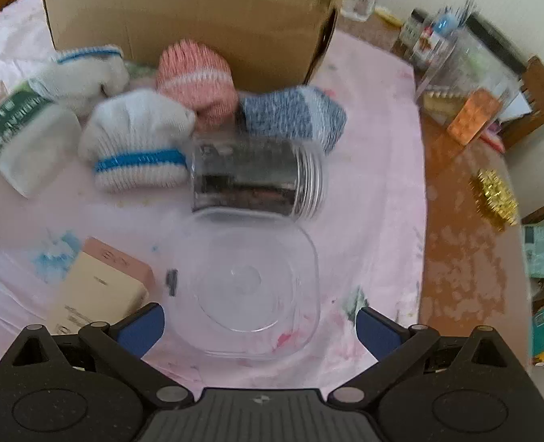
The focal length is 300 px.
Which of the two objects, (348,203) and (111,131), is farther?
(348,203)

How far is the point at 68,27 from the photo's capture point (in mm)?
205

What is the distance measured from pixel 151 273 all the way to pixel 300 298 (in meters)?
0.088

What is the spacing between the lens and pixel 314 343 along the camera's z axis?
165 mm

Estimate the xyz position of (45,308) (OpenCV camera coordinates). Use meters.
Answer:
(-0.135, 0.050, 0.134)

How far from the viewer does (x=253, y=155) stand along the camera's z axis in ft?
0.542

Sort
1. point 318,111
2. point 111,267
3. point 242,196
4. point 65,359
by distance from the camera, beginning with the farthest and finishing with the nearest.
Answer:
point 318,111, point 242,196, point 111,267, point 65,359

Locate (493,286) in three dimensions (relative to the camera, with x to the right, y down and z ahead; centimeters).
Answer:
(21.6, 5.9, 22.6)

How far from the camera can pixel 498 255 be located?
9.73 inches

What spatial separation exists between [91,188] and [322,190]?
152 millimetres

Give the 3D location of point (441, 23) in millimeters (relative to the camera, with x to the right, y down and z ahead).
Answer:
(249, -292, 312)

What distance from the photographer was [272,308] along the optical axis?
0.555 ft

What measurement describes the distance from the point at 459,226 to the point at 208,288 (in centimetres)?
23.3

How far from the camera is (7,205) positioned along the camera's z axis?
153 millimetres

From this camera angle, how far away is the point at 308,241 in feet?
0.642

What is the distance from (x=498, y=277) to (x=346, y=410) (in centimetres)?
28.2

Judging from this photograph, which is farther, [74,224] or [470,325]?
[470,325]

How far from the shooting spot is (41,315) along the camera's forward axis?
5.17 inches

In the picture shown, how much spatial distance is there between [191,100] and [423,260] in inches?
8.28

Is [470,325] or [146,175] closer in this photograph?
[146,175]

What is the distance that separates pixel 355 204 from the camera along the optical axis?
22.1 centimetres

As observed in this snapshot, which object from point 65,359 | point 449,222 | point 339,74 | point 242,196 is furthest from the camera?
point 339,74

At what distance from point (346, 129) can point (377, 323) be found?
0.650 feet
